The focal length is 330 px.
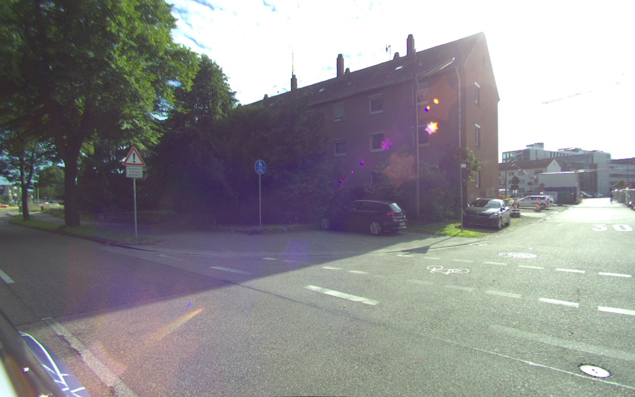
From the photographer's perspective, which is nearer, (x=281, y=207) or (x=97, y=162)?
(x=281, y=207)

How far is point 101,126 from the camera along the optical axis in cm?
1777

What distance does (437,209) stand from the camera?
1605 centimetres

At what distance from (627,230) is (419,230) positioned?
28.9 feet

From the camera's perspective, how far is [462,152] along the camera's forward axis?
737 inches

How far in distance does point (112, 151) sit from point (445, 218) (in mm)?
41654

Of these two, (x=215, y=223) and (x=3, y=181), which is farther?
(x=3, y=181)

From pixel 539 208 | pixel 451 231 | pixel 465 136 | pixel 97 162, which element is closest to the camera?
pixel 451 231

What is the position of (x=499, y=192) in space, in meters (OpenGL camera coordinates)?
(15.51, 0.43, -27.37)

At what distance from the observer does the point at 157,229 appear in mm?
17230

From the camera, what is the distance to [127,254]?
9.92 m

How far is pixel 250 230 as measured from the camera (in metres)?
14.1

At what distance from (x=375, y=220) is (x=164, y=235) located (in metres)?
9.14

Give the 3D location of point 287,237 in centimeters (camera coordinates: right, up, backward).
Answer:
(-99, -152, -1293)

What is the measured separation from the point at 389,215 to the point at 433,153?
1040 cm

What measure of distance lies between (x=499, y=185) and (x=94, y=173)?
147 ft

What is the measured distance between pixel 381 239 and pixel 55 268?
9902mm

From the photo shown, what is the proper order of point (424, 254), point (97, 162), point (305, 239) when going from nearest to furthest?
point (424, 254), point (305, 239), point (97, 162)

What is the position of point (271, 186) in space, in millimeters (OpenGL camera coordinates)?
(-2033, 551, -16454)

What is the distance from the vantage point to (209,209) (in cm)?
1885

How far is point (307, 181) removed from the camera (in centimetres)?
1688

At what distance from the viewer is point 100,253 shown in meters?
10.0

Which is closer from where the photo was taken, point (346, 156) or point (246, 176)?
point (246, 176)
